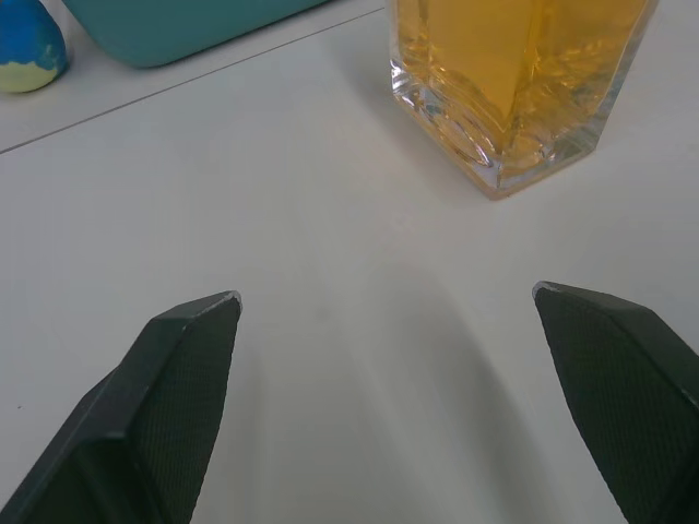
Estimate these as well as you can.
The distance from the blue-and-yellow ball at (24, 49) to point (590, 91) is thirty-one centimetres.
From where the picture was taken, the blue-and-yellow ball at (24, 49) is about twenty-six centimetres away.
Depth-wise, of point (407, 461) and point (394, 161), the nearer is point (407, 461).
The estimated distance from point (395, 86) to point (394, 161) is four centimetres.
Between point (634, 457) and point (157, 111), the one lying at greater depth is point (157, 111).
